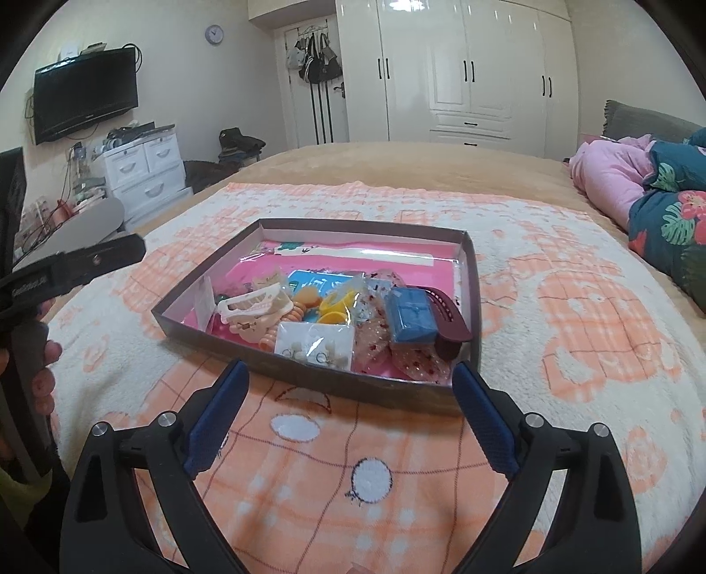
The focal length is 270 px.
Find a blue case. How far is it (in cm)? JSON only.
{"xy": [410, 317], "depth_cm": 18.2}
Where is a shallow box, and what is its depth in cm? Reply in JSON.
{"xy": [393, 393], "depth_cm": 16.2}
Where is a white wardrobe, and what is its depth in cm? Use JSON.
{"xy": [464, 72], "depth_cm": 168.4}
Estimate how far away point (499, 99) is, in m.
1.73
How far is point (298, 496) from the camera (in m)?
0.12
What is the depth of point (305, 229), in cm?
37.6
